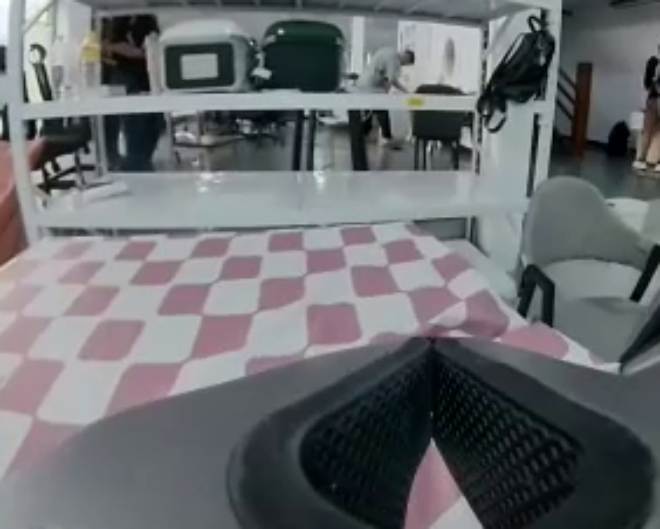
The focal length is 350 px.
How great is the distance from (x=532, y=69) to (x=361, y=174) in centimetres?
96.1

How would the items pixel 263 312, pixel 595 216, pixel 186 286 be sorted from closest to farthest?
pixel 263 312 < pixel 186 286 < pixel 595 216

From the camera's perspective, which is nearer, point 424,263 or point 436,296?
point 436,296

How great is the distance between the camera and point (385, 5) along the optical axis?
4.159ft

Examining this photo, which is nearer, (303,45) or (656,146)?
(303,45)

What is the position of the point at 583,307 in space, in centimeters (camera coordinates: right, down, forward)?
(80.2, 18.6, 98.2)

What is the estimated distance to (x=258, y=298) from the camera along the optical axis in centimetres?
52.9

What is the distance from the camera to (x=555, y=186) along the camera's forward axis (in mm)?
930

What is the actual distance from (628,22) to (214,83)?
5.431 metres

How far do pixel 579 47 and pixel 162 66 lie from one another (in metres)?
5.868

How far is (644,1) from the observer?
2.472 meters

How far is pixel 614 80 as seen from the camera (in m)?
3.480

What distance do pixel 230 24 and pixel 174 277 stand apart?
90.4 cm

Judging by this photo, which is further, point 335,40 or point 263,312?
point 335,40

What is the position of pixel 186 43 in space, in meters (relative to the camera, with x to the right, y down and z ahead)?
(-0.511, -0.680, 1.015)

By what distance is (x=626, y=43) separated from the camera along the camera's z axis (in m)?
3.068

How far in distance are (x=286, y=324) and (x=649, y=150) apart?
4710 mm

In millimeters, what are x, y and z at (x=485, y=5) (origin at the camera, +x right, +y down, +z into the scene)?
(593, -1035, 1067)

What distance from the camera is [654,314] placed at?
0.222m

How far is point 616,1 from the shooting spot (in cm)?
289.2

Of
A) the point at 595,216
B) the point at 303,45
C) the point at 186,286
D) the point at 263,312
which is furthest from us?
the point at 303,45

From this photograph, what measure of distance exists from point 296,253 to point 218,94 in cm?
70.0

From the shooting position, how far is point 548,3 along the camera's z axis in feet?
2.959
